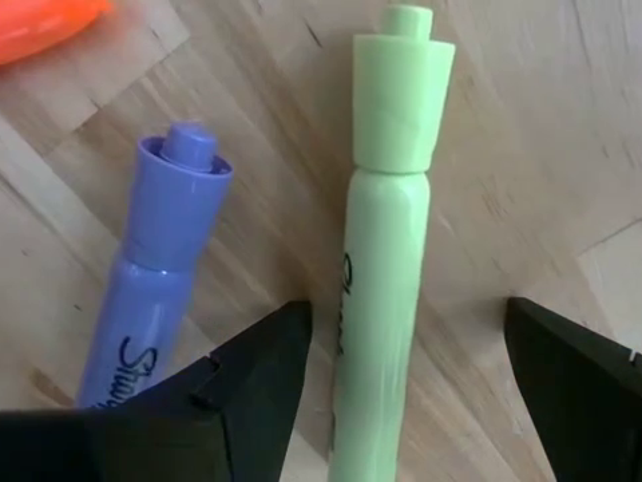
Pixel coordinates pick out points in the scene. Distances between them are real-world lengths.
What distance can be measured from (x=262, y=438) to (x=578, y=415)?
55 mm

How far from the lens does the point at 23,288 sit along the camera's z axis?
0.340ft

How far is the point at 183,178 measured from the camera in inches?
3.02

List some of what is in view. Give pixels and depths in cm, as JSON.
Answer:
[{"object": "light green marker", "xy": [381, 241], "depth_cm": 7.2}, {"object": "purple marker", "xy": [155, 268], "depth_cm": 8.3}]

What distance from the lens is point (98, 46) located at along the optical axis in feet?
0.27

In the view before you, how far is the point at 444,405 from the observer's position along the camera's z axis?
0.349 ft

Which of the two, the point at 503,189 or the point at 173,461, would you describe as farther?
the point at 503,189

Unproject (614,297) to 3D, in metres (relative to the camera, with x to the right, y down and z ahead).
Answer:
(0.067, 0.013, 0.092)

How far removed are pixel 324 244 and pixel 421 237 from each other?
2.5cm

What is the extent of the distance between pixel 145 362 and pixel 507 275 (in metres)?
0.08

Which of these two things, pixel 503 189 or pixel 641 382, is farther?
pixel 503 189

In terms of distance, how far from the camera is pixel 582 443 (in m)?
0.07

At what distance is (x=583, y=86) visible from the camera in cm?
7.7

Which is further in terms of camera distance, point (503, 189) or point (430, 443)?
point (430, 443)

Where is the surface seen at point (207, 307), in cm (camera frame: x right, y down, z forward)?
(-2.5, 1.5, 10.1)

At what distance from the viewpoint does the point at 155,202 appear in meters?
0.08

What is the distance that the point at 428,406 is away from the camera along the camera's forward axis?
107mm

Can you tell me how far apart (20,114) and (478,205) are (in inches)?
3.60
